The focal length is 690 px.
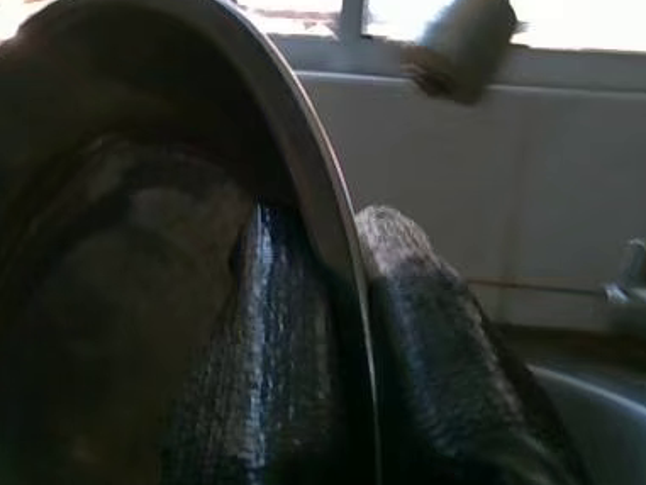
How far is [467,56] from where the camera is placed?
29.6 cm

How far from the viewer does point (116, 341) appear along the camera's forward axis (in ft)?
0.530

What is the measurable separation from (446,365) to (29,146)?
0.147 meters

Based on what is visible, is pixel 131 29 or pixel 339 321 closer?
pixel 339 321

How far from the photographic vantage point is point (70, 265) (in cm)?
17.8

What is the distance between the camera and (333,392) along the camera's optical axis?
67mm

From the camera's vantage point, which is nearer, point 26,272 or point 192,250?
point 192,250

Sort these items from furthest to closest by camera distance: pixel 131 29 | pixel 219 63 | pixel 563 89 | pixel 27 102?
1. pixel 563 89
2. pixel 27 102
3. pixel 131 29
4. pixel 219 63

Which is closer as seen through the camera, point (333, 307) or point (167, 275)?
point (333, 307)

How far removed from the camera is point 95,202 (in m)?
0.174

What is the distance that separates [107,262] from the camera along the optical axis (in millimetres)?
168

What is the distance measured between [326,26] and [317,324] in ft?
1.892

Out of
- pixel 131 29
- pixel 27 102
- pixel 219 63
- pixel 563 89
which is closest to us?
pixel 219 63

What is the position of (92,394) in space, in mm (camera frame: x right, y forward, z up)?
(-55, 164, -36)

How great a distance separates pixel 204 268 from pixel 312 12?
0.518m

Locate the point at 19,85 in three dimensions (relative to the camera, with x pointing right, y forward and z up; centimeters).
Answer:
(-7.6, 16.5, 3.9)

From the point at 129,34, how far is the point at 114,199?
1.82 inches

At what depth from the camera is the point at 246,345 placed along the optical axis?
0.068 m

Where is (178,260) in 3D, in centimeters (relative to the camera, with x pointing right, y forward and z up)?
(-3.1, 15.0, -0.4)

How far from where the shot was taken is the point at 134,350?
15.6 cm

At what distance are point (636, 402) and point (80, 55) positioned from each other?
451 mm

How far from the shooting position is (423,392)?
0.065m
